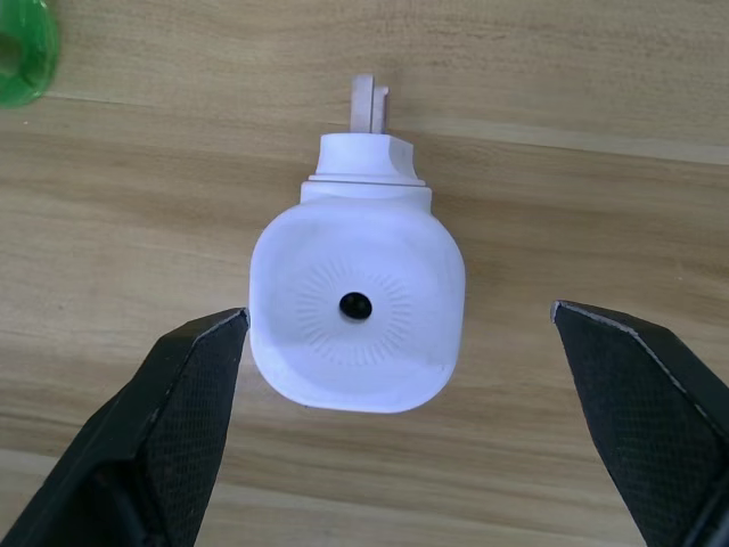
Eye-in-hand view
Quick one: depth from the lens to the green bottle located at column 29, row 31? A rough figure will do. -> 13 centimetres
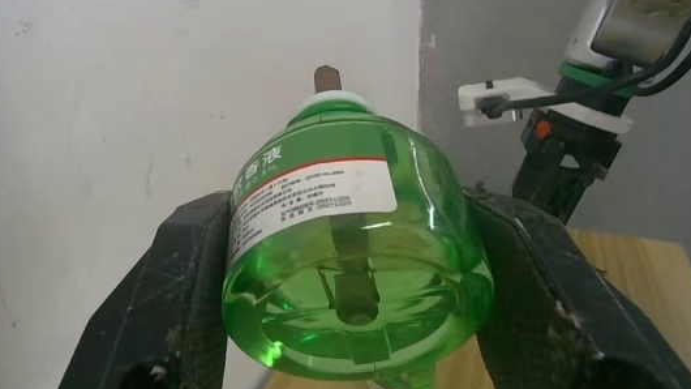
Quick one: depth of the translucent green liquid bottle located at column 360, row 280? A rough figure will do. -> 7 centimetres
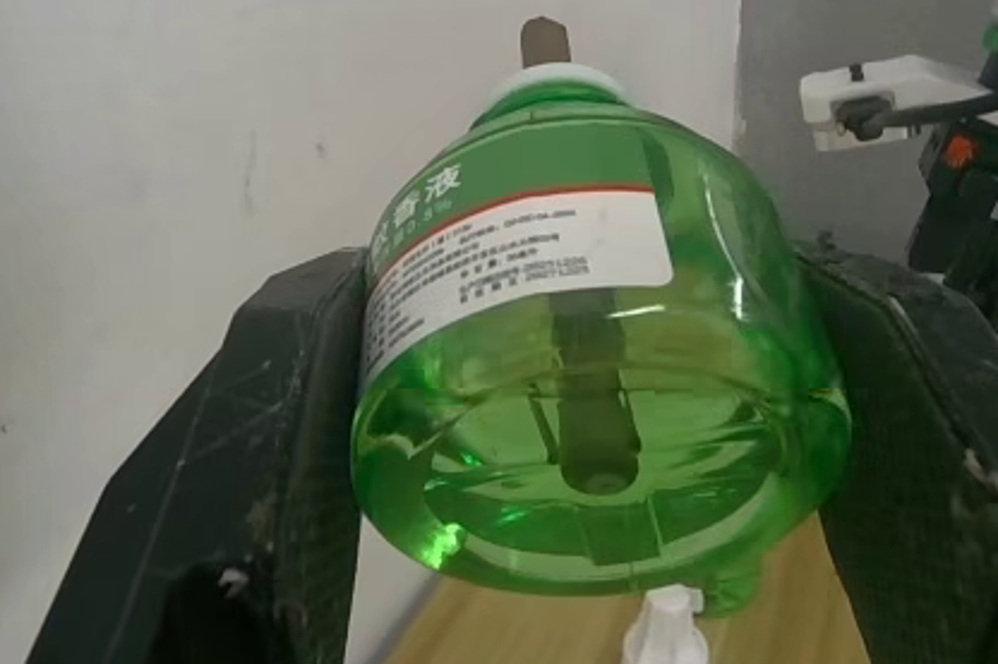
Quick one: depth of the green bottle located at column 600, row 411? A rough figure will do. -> 7 centimetres
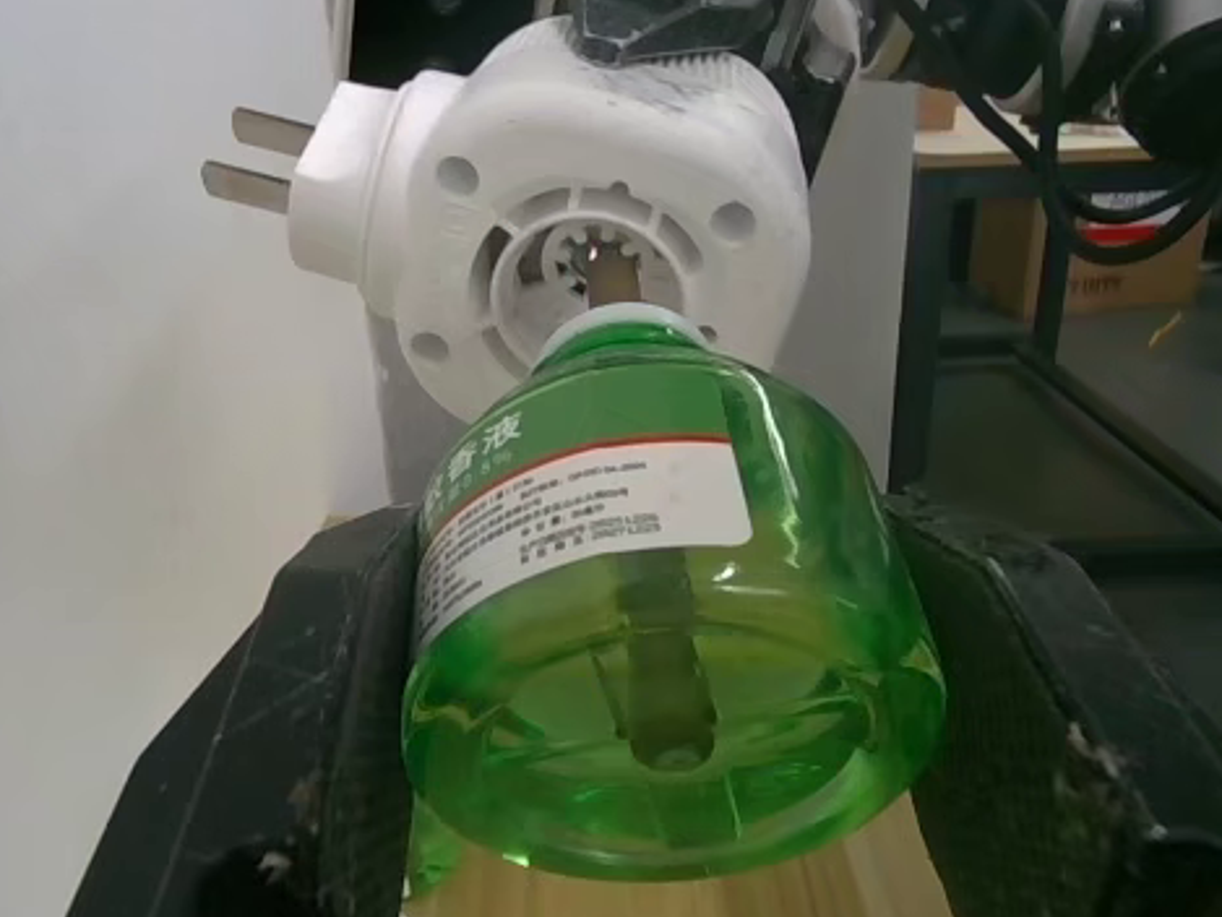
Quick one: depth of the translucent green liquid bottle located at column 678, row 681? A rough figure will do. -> 7 centimetres
